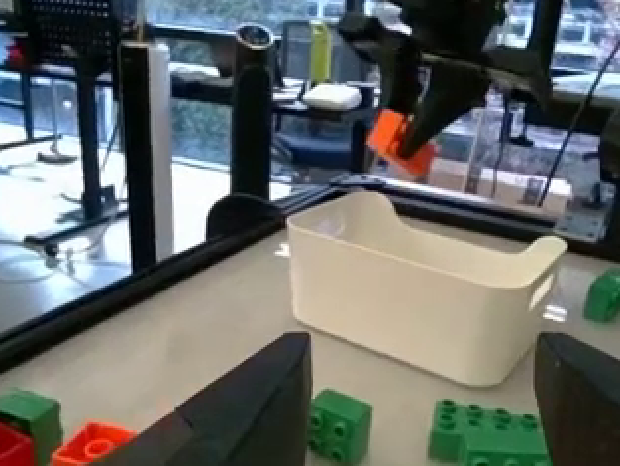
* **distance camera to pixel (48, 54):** 2.7 m
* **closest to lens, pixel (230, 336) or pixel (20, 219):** pixel (230, 336)
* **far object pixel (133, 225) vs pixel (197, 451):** pixel (133, 225)
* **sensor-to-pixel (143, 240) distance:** 2.6 m
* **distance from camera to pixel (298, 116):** 2.5 m
